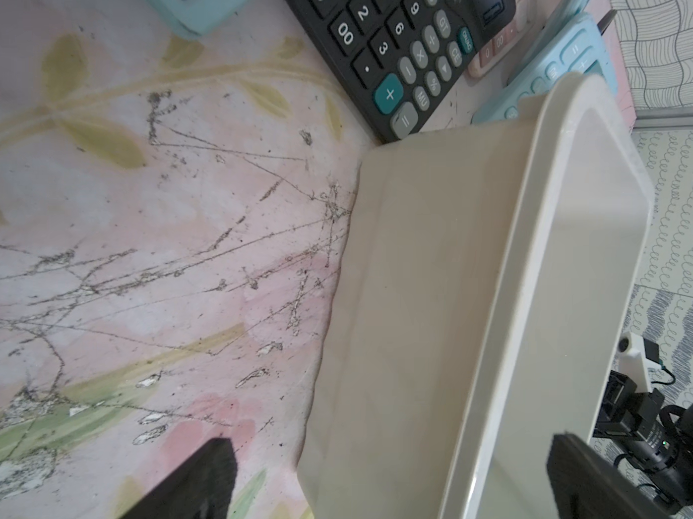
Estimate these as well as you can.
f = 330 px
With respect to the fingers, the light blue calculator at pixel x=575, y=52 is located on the right.
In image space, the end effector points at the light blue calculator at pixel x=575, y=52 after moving up.
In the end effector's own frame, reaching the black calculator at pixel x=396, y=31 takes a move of 3 mm to the right, 117 mm up and 191 mm forward.
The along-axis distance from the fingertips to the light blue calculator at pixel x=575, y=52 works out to 256 mm.
